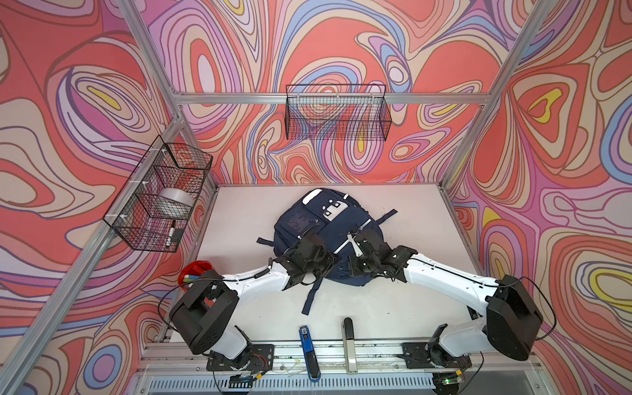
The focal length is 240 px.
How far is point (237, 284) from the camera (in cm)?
48.8
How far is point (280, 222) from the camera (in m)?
0.992
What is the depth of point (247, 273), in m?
0.532
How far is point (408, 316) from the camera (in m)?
0.835
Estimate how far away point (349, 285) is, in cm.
87.3
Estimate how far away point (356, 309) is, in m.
0.845
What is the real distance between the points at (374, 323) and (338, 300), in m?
0.142
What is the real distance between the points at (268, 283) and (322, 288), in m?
0.384
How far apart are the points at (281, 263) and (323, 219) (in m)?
0.378
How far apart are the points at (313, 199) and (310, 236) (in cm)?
38.1
